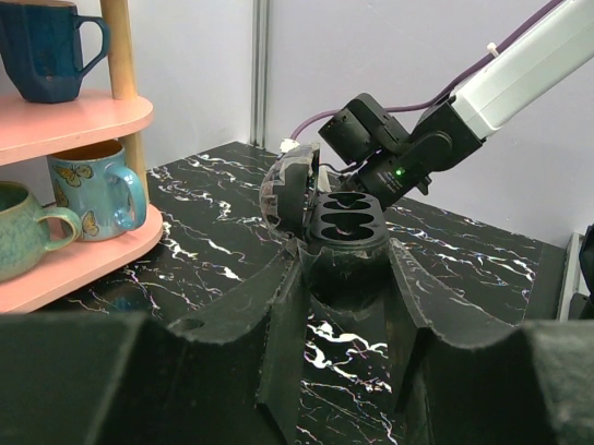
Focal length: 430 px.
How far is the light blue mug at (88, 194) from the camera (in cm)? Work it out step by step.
Physical size ≈ 10.8 cm
Opposite edges: (57, 202), (140, 181)
Size in the image = √((140 - 57)² + (202 - 181)²) = 86 px
Distance from the camera = focal length × physical size / size in the image = 430 × 10.8 / 86 = 54.0 cm
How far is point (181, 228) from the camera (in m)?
0.65
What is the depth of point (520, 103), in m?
0.41
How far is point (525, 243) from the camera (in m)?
0.73
